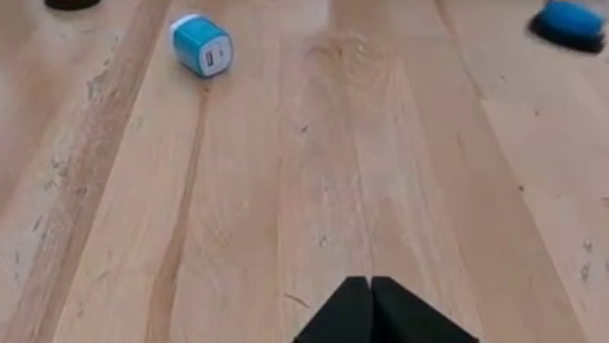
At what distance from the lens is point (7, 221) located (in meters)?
0.27

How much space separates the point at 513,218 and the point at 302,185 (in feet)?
0.39

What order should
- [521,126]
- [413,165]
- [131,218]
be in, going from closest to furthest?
[131,218] → [413,165] → [521,126]

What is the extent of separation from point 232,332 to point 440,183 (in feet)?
0.49

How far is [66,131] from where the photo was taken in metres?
0.33

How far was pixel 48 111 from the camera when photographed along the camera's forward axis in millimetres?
341

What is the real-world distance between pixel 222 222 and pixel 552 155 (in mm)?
211

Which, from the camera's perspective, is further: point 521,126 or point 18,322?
point 521,126

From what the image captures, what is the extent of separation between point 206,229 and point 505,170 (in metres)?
0.18

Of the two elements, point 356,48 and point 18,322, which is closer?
point 18,322

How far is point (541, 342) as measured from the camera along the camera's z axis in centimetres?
23.2

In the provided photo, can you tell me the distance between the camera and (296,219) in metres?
0.28

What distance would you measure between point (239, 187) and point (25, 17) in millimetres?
265

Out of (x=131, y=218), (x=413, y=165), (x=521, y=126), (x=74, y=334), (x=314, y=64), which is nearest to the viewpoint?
(x=74, y=334)

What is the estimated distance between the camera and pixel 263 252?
0.26m

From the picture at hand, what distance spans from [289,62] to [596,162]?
221 millimetres

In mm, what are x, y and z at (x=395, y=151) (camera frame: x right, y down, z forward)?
(57, -12, 329)

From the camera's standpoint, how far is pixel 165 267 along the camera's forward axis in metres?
0.25

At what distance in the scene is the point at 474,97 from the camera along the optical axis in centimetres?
38.1

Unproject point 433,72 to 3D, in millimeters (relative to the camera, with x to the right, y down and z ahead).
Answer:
(97, -74, 403)

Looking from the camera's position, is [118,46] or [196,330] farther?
[118,46]

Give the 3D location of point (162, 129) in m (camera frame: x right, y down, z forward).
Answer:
(-0.088, -0.025, 0.332)

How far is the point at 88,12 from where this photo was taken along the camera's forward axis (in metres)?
0.45
